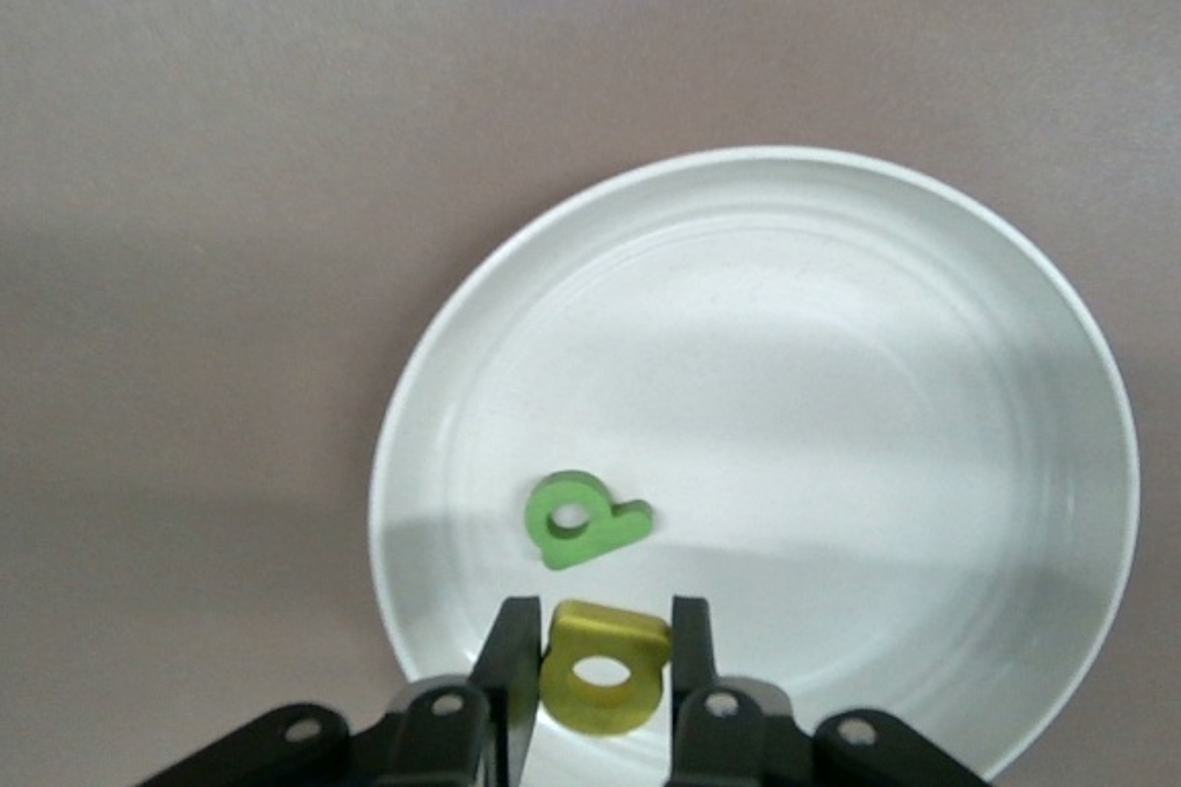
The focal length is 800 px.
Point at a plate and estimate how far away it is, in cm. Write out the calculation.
Pixel: (858, 398)
Endpoints: (402, 376), (1136, 502)
Span in the image = √((1136 − 402)² + (502 − 376)²) = 745 px
Real span ≈ 19.0 cm
Distance from the camera = focal length × real span / span in the image = 800 × 19.0 / 745 = 20.4 cm
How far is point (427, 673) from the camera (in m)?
0.21
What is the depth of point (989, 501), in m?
0.22
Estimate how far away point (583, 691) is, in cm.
15.2
